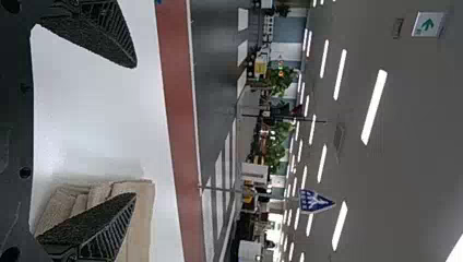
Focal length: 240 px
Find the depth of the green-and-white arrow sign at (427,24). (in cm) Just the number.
237.3
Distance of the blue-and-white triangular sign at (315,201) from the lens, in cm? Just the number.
326.7
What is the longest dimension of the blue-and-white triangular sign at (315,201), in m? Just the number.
0.444
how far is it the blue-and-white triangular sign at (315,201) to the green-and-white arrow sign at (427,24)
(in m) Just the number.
2.394
